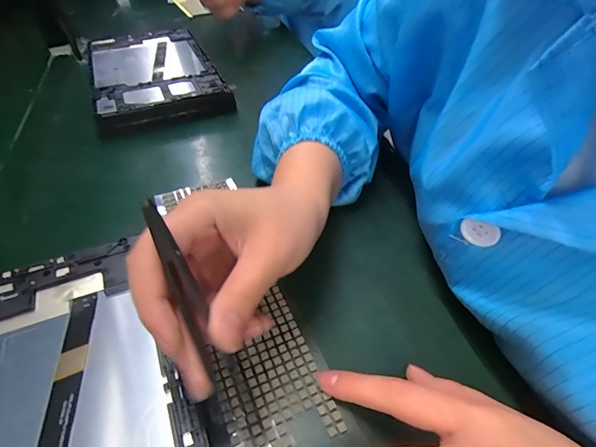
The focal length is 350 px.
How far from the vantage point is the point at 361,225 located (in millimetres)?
293

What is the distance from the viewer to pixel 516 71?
6.32 inches

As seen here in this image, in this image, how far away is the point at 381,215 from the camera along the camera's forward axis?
0.968 feet

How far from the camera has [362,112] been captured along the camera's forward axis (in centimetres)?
29.7

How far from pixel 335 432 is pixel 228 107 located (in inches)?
14.50

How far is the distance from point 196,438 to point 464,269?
0.167 meters

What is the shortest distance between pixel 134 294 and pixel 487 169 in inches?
6.82

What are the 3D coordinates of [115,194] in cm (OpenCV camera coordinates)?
(-17.2, -2.7, 33.4)

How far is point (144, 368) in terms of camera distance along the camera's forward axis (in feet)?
0.607

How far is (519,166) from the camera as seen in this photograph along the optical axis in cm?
16.2

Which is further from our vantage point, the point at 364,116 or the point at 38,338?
the point at 364,116

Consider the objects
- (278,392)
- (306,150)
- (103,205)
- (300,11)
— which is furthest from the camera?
(300,11)

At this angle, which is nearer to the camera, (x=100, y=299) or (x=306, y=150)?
(x=100, y=299)

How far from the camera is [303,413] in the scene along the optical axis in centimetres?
19.1

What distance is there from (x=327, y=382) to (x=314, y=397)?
0.011 m

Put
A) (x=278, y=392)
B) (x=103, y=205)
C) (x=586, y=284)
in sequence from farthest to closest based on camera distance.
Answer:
(x=103, y=205) → (x=278, y=392) → (x=586, y=284)

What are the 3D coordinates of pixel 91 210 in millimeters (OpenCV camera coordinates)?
(-189, -12, 324)

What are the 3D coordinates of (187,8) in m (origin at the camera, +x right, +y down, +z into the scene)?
(-0.258, -0.502, 0.829)

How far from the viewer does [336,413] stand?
191 millimetres

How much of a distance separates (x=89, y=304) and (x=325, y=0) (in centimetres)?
68.1

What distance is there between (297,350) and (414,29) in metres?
0.210

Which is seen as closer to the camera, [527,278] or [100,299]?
[527,278]

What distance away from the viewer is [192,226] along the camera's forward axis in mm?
166
